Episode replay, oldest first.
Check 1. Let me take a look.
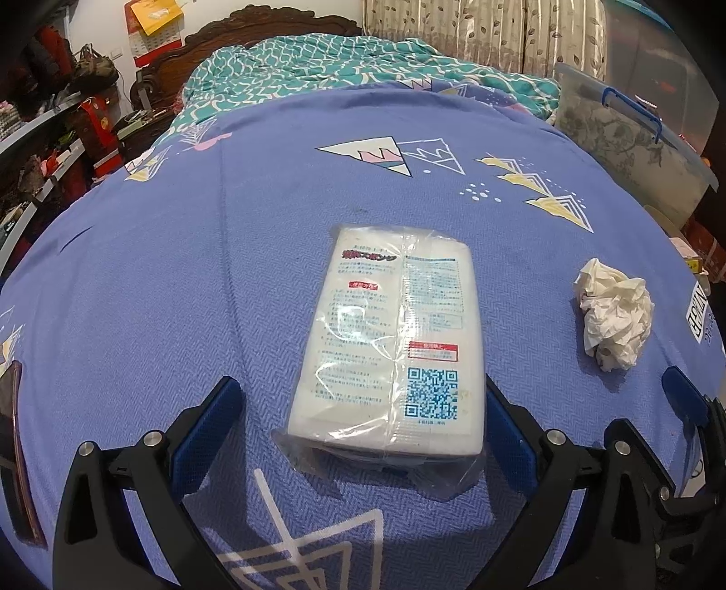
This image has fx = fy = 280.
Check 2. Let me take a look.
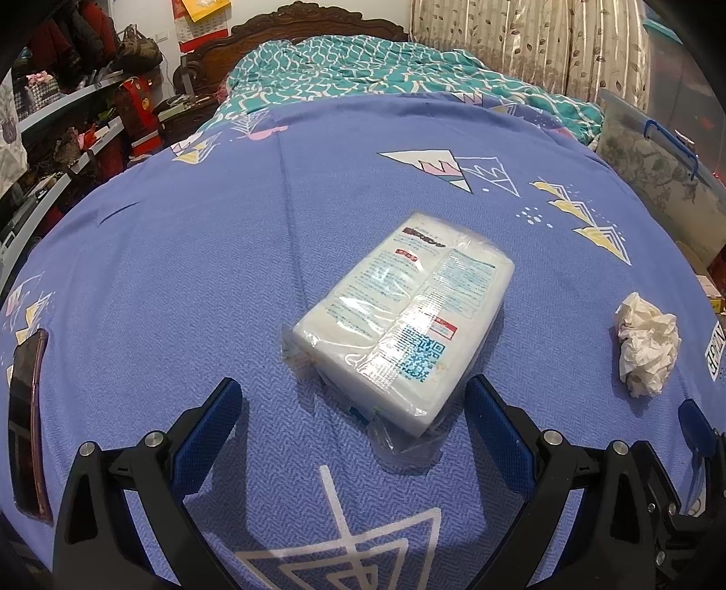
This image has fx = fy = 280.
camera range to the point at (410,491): 0.09 m
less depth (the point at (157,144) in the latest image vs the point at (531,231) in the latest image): the point at (531,231) in the latest image
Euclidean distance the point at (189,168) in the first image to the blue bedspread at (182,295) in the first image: 0.22 m
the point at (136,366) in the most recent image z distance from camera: 0.12 m
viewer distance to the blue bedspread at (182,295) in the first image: 0.15 m
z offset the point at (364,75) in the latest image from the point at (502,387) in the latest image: 0.76 m
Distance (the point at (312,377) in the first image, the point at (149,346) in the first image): 0.11 m
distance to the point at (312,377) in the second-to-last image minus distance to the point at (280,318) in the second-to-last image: -0.05 m
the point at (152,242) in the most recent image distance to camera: 0.19 m
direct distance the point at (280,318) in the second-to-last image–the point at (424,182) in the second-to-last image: 0.17 m
